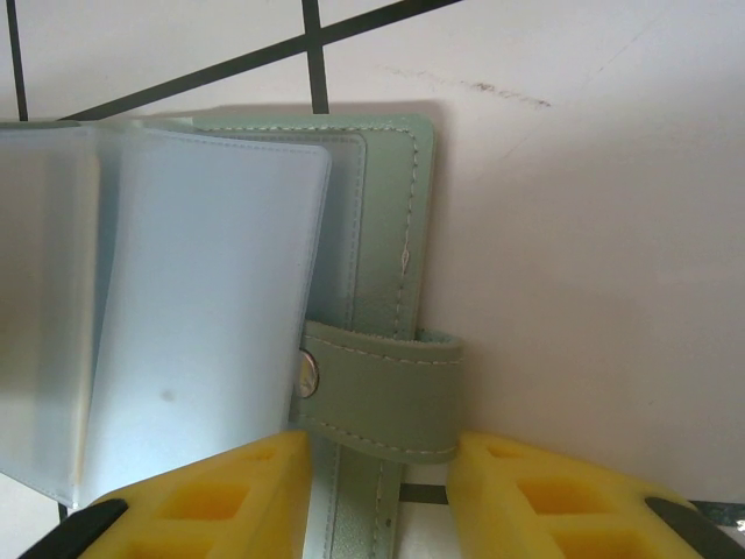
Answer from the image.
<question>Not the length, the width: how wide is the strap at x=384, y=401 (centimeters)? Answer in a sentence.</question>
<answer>To fit around the strap at x=384, y=401, the fingers should spread 2.7 centimeters.</answer>
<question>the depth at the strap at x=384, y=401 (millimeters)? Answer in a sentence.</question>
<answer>The estimated depth of the strap at x=384, y=401 from the camera is 83 millimeters.</answer>
